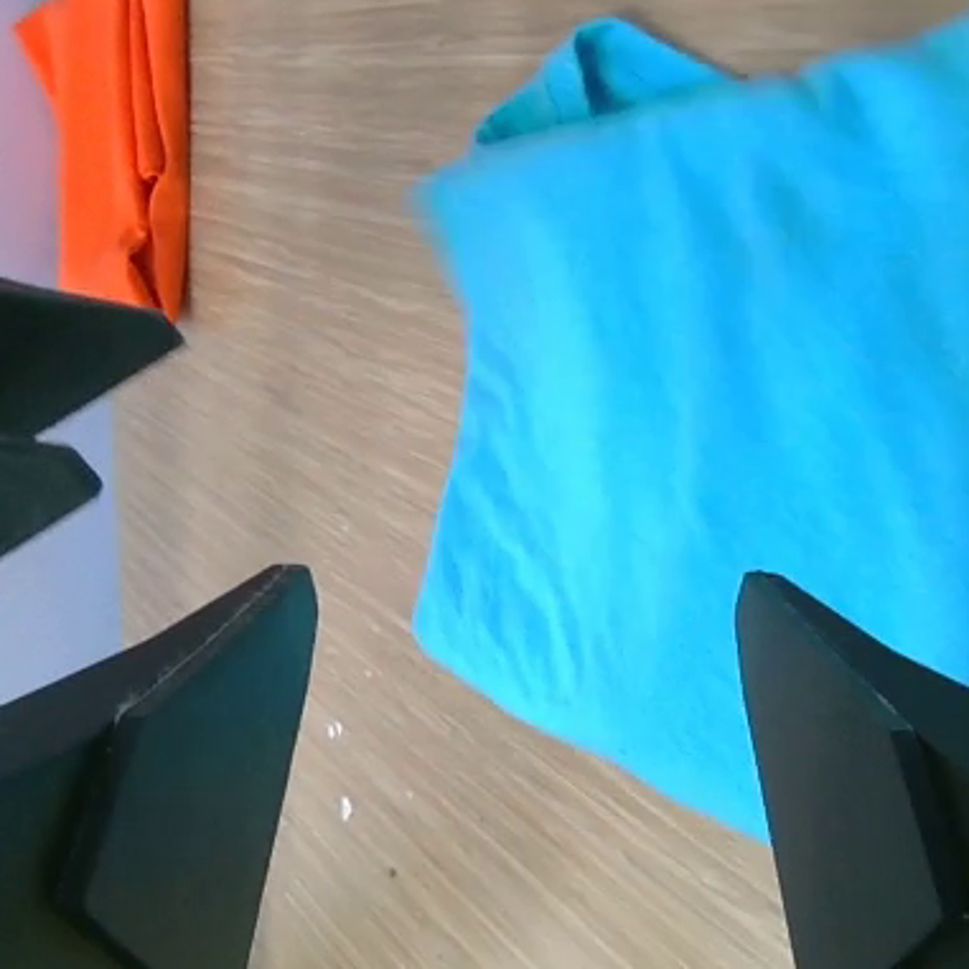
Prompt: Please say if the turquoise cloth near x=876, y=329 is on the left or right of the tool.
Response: right

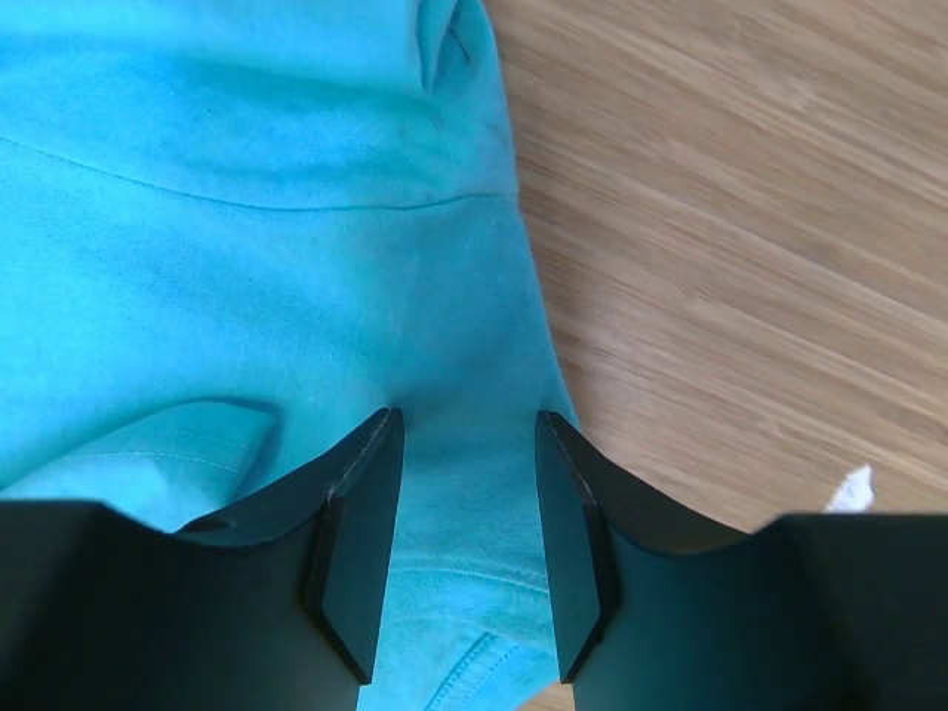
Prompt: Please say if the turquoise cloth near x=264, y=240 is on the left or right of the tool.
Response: left

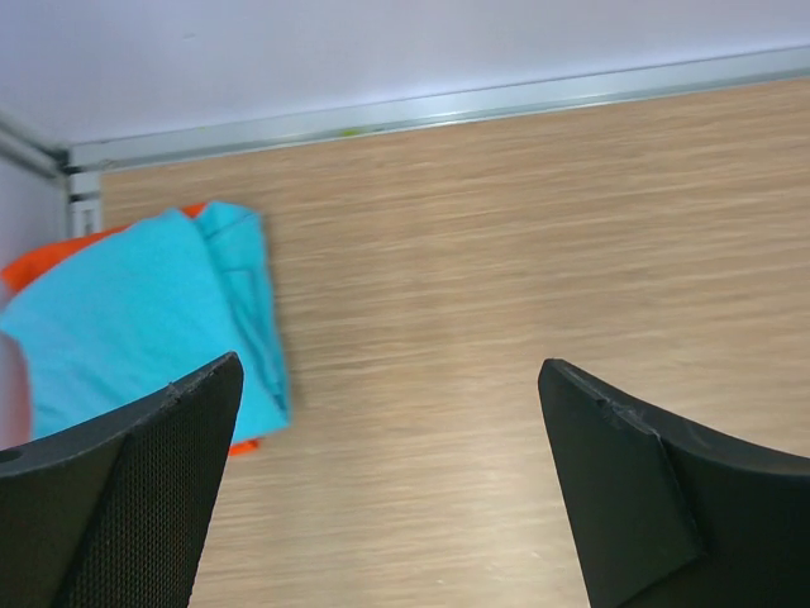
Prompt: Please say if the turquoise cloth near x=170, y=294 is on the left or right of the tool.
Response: left

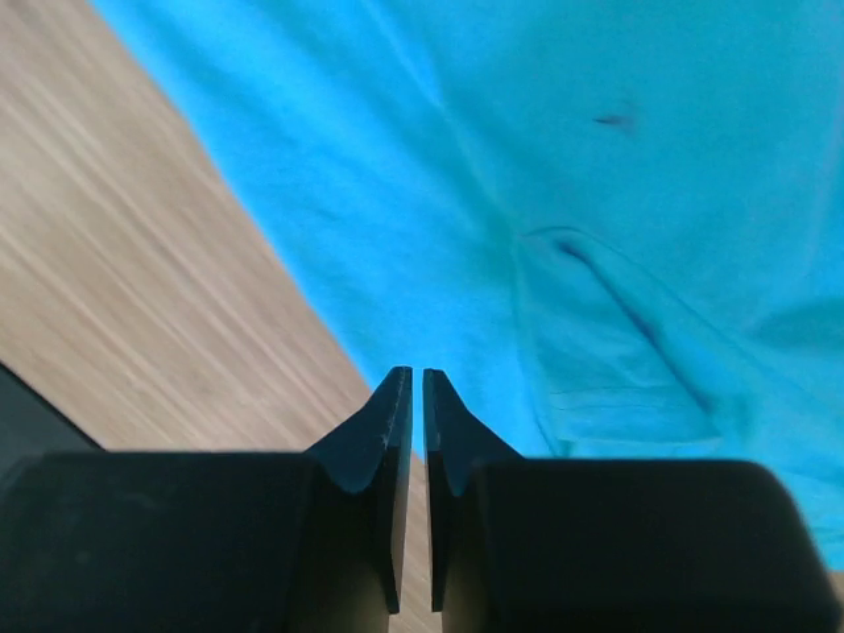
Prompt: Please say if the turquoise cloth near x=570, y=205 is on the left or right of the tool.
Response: right

